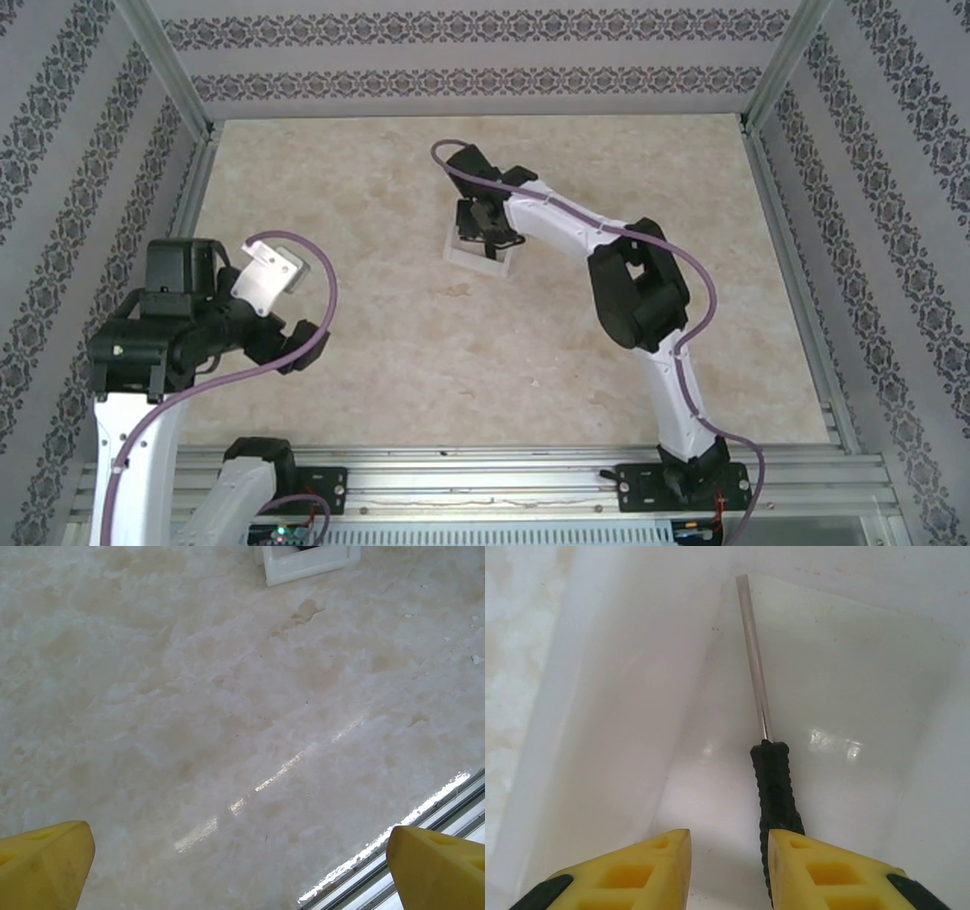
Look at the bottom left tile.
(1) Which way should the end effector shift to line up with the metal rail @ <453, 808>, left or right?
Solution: Right.
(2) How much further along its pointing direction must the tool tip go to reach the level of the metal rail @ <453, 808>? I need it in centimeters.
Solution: 18.8 centimeters.
